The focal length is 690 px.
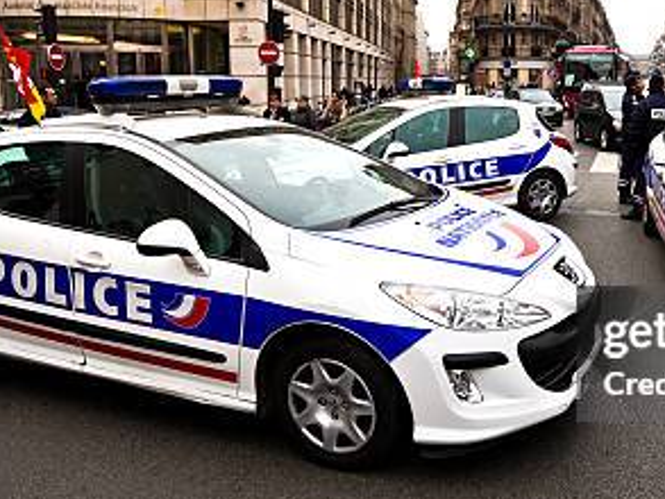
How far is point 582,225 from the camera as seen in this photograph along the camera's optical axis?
813cm

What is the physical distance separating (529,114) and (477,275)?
19.8 feet

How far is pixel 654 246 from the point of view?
22.9 ft

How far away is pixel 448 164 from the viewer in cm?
791

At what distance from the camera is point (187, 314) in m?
3.47

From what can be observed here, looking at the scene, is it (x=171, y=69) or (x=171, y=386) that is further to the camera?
(x=171, y=69)

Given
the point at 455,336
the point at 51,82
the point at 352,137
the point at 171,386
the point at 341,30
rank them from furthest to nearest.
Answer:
1. the point at 341,30
2. the point at 51,82
3. the point at 352,137
4. the point at 171,386
5. the point at 455,336

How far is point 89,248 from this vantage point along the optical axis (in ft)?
12.3

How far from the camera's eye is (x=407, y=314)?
9.58 feet

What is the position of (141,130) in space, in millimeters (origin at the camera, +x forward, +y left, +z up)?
(3925, 996, 652)

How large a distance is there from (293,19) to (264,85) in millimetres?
6256

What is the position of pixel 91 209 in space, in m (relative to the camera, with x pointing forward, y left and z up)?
(3.87, 1.22, 0.22)

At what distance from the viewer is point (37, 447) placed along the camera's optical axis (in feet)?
12.5

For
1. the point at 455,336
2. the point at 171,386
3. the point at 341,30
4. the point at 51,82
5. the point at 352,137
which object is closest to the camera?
the point at 455,336

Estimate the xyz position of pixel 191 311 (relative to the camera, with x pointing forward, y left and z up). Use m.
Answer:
(3.45, 0.63, -0.28)

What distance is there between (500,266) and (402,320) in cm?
57

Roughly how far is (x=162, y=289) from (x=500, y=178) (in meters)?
5.53

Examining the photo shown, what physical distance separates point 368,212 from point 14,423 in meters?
2.19

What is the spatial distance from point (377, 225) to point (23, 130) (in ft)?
7.27

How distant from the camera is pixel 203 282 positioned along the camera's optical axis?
339 centimetres

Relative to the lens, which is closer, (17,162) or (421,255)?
(421,255)

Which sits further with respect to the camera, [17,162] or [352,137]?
[352,137]

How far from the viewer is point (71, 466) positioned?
3602 millimetres
